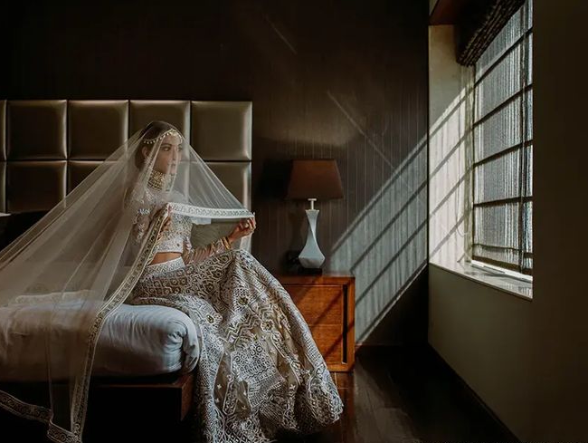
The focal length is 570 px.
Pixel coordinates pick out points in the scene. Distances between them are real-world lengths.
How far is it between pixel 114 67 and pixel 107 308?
258cm

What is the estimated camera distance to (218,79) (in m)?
4.14

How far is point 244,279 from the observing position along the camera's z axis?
2500 millimetres

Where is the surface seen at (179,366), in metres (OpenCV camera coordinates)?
(-0.42, 0.53, 2.07)

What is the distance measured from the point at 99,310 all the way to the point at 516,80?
2374mm

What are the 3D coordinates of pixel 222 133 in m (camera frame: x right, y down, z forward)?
(-0.51, -0.62, 4.03)

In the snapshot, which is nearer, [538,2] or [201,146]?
[538,2]

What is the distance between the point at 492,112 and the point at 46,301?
2.72 metres

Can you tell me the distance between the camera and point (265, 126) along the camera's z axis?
4.17 meters

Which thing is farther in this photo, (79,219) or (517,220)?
(517,220)

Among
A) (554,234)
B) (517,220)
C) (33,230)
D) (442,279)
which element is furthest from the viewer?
(442,279)

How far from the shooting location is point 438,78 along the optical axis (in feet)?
13.6

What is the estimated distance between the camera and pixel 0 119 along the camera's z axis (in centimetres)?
401

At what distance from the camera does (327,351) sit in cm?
363

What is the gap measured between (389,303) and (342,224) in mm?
669

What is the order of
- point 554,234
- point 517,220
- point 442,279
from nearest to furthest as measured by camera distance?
point 554,234 < point 517,220 < point 442,279

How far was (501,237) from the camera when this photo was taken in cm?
328

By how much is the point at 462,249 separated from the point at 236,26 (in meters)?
2.30

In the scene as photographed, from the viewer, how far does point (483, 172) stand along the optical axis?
3.74 meters

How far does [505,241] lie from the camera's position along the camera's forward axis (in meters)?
3.21

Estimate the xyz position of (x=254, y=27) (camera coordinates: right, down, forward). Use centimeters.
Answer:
(-29, -142, 416)

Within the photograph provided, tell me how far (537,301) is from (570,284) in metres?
0.30

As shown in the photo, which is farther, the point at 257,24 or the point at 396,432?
the point at 257,24
